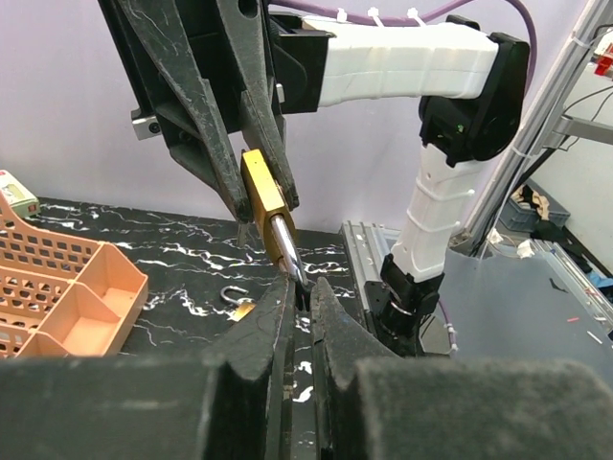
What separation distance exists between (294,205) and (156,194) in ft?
2.350

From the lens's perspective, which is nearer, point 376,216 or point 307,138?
point 307,138

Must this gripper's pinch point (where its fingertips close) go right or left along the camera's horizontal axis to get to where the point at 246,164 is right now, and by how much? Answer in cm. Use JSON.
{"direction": "left", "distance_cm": 2.0}

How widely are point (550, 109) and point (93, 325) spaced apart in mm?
832

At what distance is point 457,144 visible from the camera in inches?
17.29

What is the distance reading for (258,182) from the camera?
0.476 ft

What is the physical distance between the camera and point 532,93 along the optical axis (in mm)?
770

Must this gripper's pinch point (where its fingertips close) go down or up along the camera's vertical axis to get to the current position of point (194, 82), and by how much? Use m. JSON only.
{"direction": "up", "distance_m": 0.075}

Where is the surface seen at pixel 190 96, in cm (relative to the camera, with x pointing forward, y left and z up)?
(15.7, 4.4, 5.1)

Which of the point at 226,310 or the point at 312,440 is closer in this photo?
the point at 312,440

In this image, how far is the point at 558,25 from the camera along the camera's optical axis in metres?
0.703

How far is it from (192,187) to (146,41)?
680mm

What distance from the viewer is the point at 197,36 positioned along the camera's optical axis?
0.596 ft

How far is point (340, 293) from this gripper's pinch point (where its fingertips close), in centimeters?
59.6

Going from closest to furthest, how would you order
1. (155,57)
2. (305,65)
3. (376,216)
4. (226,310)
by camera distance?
1. (155,57)
2. (305,65)
3. (226,310)
4. (376,216)

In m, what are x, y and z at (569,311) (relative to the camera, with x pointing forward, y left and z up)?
(0.834, -0.537, -0.167)

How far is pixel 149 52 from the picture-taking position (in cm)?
15.8

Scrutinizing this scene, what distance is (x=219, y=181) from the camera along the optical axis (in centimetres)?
16.6

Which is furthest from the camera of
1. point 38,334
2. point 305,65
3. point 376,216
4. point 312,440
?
point 376,216

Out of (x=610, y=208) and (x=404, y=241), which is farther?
(x=610, y=208)

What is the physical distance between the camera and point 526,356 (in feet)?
2.312

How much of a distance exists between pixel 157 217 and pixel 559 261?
92.0 cm

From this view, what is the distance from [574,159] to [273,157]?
3.184 m

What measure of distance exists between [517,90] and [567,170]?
2867 millimetres

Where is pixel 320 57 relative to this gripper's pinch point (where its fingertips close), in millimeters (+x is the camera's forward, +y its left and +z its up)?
(147, -12, 143)

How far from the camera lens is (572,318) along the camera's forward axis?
0.816 metres

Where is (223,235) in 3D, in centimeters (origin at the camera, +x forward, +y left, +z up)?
(79.4, 15.8, -1.0)
